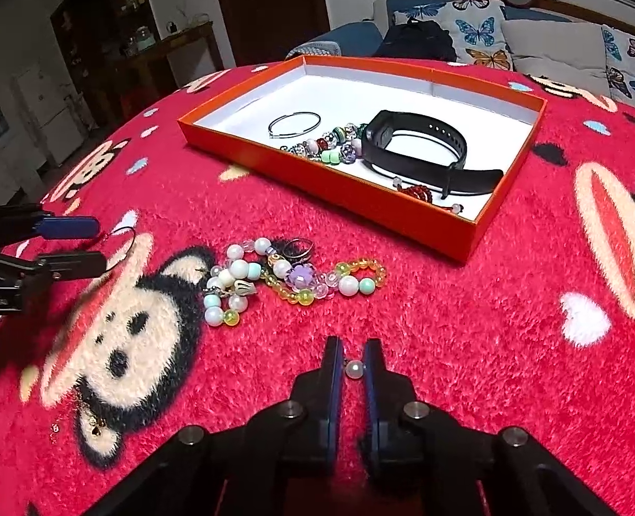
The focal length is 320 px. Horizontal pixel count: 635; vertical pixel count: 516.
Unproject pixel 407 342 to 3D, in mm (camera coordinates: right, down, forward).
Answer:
(39, 37, 133)

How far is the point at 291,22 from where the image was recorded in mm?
1838

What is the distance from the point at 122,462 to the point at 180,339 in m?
0.075

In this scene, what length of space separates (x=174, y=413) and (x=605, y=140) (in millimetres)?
394

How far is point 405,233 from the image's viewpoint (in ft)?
0.556

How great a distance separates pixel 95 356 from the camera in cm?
15.6

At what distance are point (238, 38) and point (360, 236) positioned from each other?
2614mm

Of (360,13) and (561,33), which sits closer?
(561,33)

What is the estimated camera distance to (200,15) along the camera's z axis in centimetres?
195.1

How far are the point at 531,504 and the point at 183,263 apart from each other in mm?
203

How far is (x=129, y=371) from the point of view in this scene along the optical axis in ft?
0.476

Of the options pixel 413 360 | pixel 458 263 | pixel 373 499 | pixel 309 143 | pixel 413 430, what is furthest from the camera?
pixel 309 143

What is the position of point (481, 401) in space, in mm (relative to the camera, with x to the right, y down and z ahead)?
(64, 58, 107)

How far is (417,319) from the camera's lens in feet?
0.457

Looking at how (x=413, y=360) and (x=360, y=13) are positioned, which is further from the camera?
(x=360, y=13)

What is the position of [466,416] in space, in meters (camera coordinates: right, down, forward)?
(0.057, 0.063, 0.105)

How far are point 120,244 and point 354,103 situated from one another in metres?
0.250

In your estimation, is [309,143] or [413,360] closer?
[413,360]

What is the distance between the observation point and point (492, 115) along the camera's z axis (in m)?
0.243

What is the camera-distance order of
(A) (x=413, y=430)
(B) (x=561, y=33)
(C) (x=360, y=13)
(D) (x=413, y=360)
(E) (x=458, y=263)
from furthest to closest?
(C) (x=360, y=13)
(B) (x=561, y=33)
(E) (x=458, y=263)
(D) (x=413, y=360)
(A) (x=413, y=430)

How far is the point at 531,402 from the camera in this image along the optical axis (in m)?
0.100

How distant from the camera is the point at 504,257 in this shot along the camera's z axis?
0.495 ft

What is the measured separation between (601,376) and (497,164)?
15.8 centimetres
